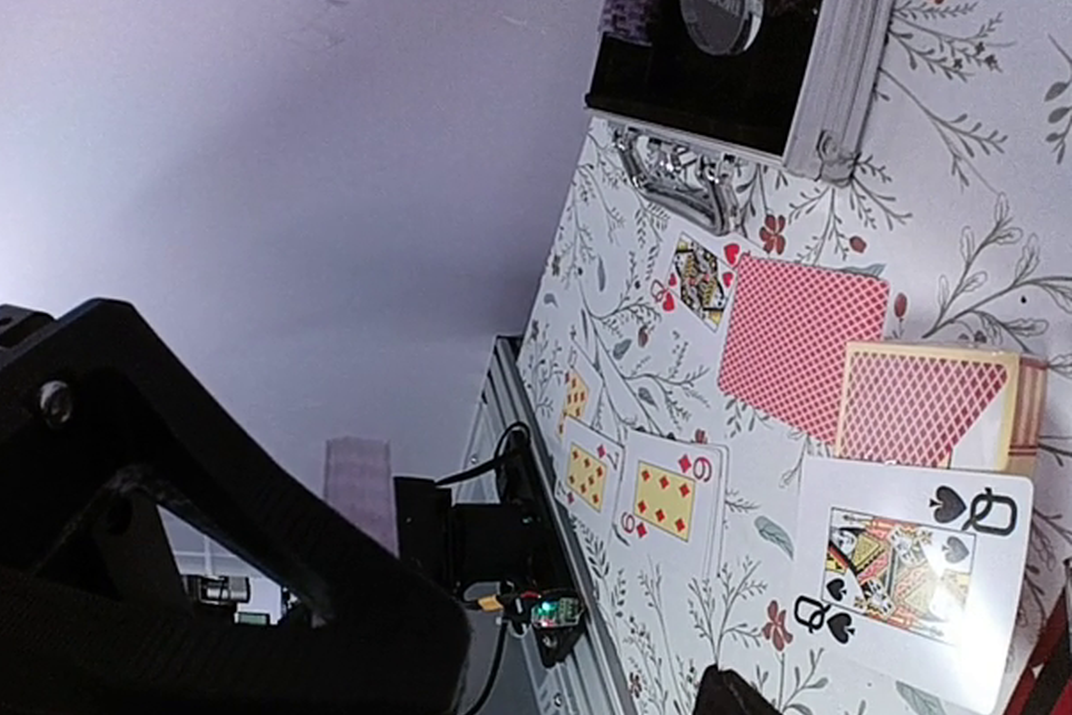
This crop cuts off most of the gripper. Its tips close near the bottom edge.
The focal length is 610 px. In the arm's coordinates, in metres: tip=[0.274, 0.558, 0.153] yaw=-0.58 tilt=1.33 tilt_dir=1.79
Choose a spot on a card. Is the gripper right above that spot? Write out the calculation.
Card: pixel (912, 554)
Where the gripper would land: (935, 621)
Offset right in the picture ≈ -0.006 m
Offset up in the picture ≈ 0.020 m
Picture right, in the arm's axes = (cos(yaw), sin(yaw)) = (cos(-0.58), sin(-0.58)) = (0.836, -0.548)
Picture up, in the arm's axes = (-sin(yaw), cos(yaw)) = (0.548, 0.836)
Move = offset right · picture right + offset up · picture up = -0.006 · (0.836, -0.548) + 0.020 · (0.548, 0.836) = (0.006, 0.020) m
New position = tip + move = (0.274, 0.558) + (0.006, 0.020) = (0.280, 0.578) m
Distance to move = √(0.006² + 0.020²) = 0.021 m
Lined up (within 0.02 m)? 0.021 ≥ 0.02, so no
